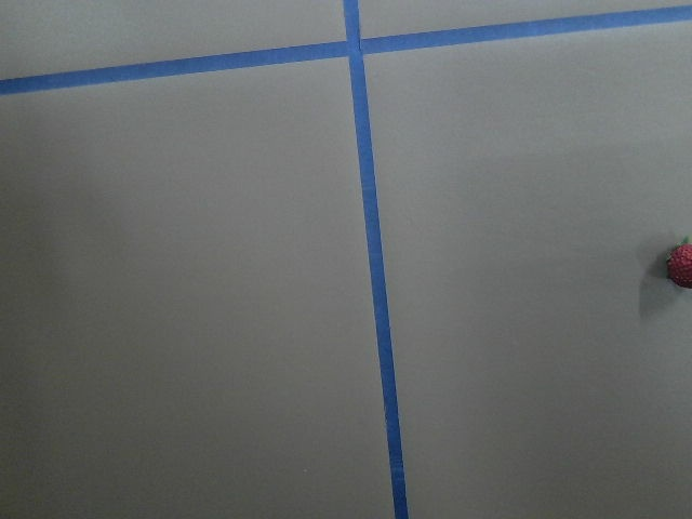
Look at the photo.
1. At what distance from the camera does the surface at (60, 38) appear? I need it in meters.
0.330 meters
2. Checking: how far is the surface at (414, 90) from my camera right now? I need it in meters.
0.336 meters
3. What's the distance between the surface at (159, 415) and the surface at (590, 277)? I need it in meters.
0.322 meters
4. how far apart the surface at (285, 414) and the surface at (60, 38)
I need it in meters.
0.298 meters
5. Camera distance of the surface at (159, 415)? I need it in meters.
0.362 meters
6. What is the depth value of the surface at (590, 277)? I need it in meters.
0.352 meters
